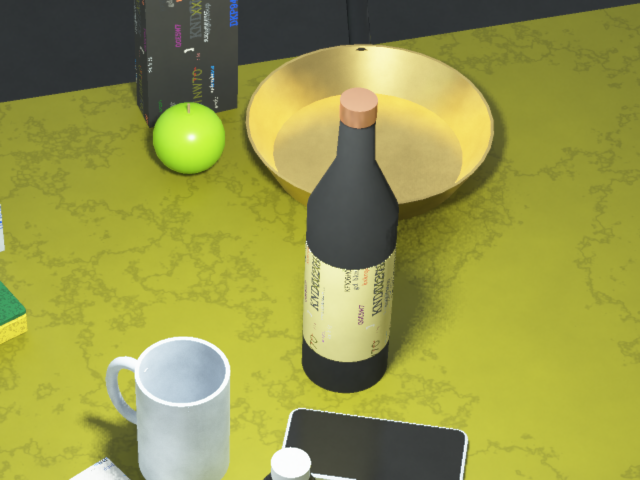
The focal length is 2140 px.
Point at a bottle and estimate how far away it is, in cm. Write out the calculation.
Pixel: (350, 258)
Edges: (306, 238), (396, 242)
Size in the image = √((396 - 306)² + (242 - 238)²) = 90 px
True size ≈ 7.5 cm
Distance from the camera = focal length × true size / size in the image = 2140 × 7.5 / 90 = 178.3 cm
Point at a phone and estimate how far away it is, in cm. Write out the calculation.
Pixel: (375, 447)
Edges: (284, 440), (463, 464)
Size in the image = √((463 - 284)² + (464 - 440)²) = 181 px
True size ≈ 15.3 cm
Distance from the camera = focal length × true size / size in the image = 2140 × 15.3 / 181 = 180.9 cm
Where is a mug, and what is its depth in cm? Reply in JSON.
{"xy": [176, 426], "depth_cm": 172.3}
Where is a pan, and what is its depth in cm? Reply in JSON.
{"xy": [412, 120], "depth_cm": 213.4}
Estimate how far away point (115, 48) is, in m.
3.447
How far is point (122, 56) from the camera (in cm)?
343.3
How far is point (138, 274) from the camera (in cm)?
196.9
